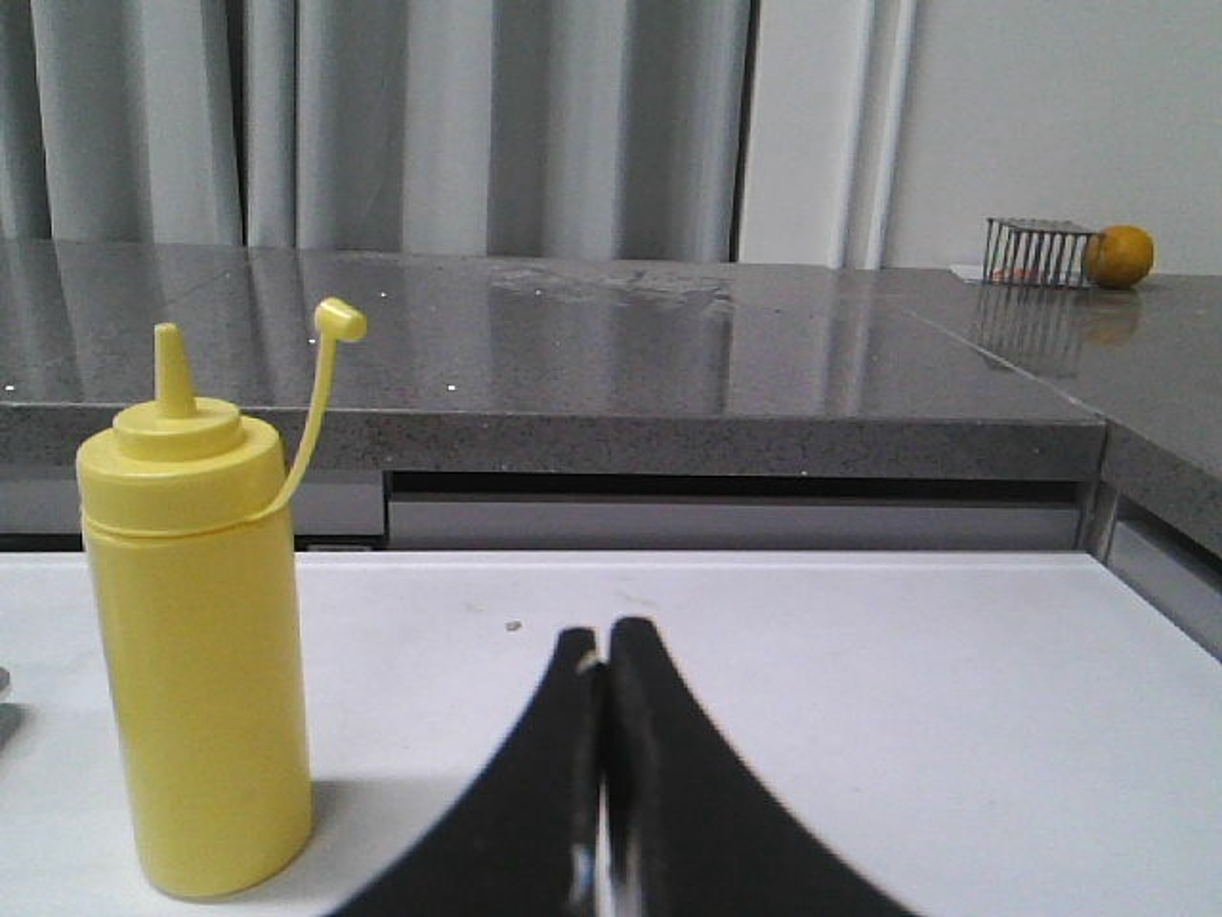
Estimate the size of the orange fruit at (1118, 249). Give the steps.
True size ≈ 6.7 cm
Edges: (1118, 226), (1118, 287)
Apparent size = 287 − 226 = 61 px
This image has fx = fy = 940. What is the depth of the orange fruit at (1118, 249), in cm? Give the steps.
Depth = focal length × true size ÷ apparent size = 940 × 6.7 ÷ 61 = 103.2 cm
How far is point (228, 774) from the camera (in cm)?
31.9
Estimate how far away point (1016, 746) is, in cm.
43.5
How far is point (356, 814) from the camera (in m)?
0.378
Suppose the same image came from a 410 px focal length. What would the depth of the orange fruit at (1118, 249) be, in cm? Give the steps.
Depth = focal length × true size ÷ apparent size = 410 × 6.7 ÷ 61 = 45.0 cm
